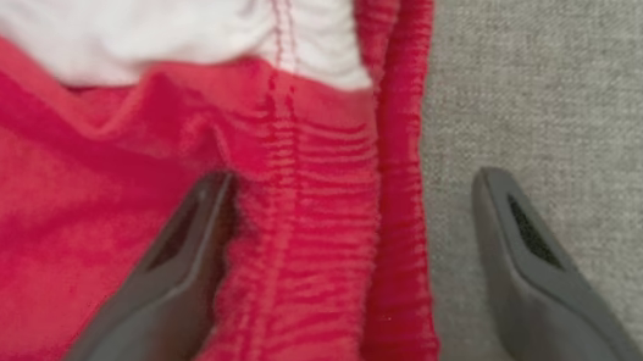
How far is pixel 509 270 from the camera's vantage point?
8.5 cm

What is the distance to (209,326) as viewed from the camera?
8.9 cm

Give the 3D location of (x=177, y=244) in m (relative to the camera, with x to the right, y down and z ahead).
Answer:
(-0.022, 0.010, 0.094)

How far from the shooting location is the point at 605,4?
118 mm

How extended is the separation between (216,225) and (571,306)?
2.12 inches

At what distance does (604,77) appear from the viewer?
0.361 ft

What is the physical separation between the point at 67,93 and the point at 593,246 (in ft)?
0.31

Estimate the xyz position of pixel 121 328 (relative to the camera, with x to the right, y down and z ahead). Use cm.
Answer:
(-2.5, 1.9, 7.9)

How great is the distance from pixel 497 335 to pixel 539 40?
0.06 metres

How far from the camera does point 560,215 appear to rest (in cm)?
10.0

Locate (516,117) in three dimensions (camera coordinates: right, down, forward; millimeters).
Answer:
(37, -12, 109)

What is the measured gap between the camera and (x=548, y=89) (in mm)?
111

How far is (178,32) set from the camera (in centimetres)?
9.9

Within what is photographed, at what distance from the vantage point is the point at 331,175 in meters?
0.09

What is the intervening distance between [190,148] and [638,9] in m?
0.09

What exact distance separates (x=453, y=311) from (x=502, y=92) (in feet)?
0.14

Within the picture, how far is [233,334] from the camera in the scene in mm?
85
